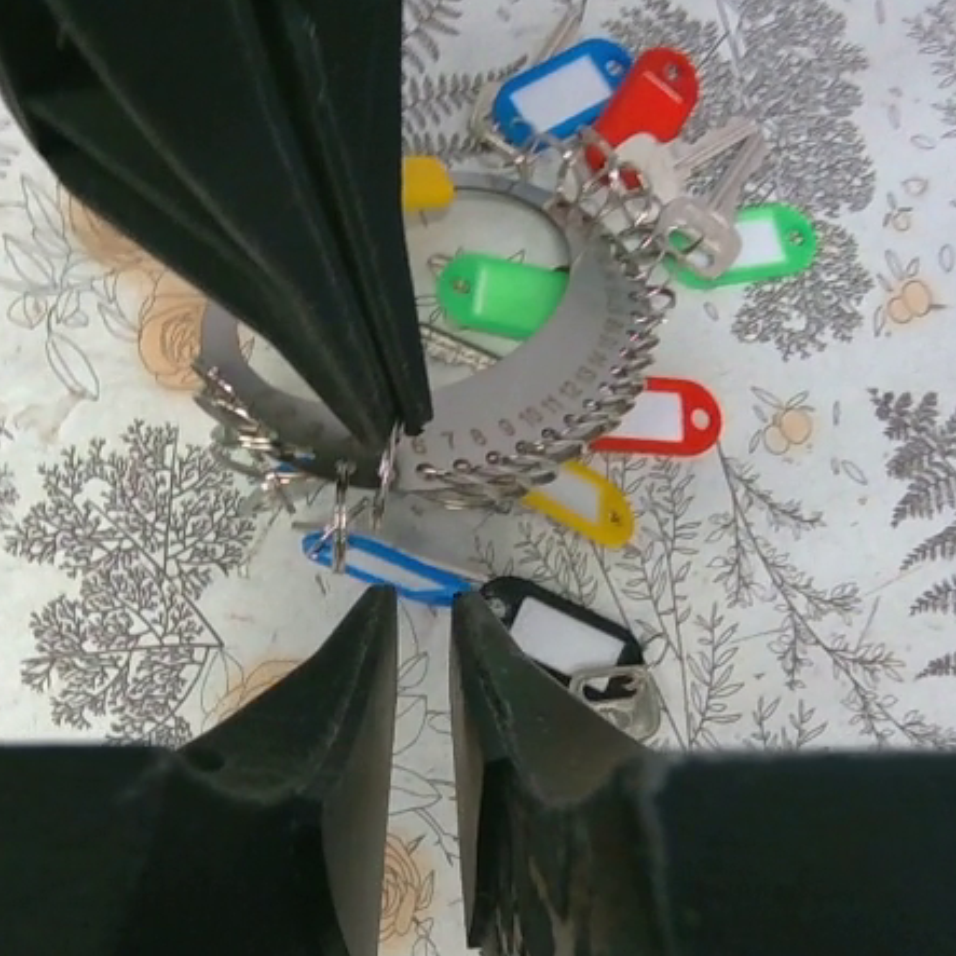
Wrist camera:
Which side of the red key at [674, 415], left or right, should a spoon go if it must sit between the red key at [674, 415] and the green key at [497, 296] in the picture?
a. right
b. left
-> b.
Would turning the camera to the right make the red key at [674, 415] drift toward the edge of the frame?
a. no
b. yes
-> a.
